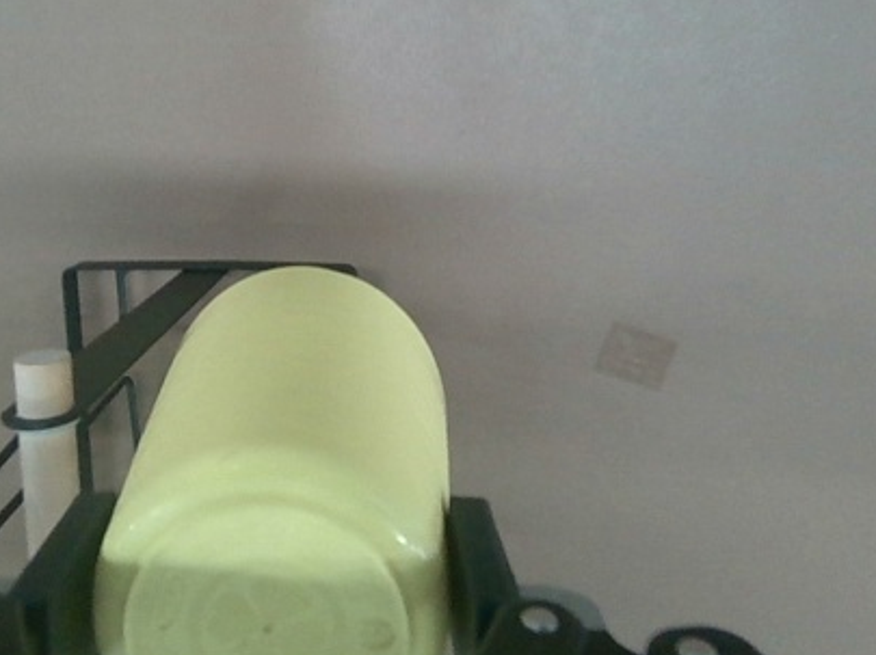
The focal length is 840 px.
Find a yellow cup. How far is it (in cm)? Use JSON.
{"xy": [273, 595], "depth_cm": 12.7}
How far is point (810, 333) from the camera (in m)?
0.35
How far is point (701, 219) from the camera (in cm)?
35.0
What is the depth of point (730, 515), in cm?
37.0
